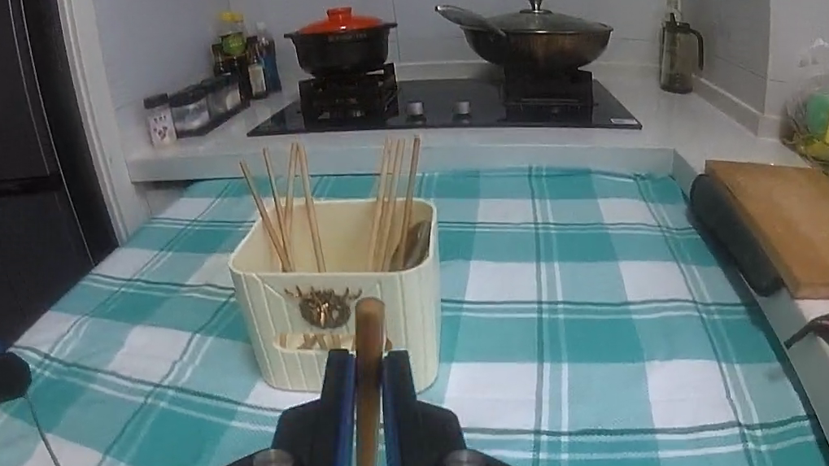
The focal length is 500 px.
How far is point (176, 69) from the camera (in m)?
1.097
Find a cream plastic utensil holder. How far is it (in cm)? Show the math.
Pixel: (272, 298)
Opposite edges: (237, 296), (439, 294)
Apparent span = sqrt((439 - 237)^2 + (296 - 294)^2) = 202 px
True span ≈ 15.7 cm
Distance from the camera = focal length * true span / apparent span = 500 * 15.7 / 202 = 38.9 cm
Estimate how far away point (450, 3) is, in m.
1.198
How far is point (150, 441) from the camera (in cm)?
37.6
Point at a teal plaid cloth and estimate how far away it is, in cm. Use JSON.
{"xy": [601, 352], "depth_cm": 41.0}
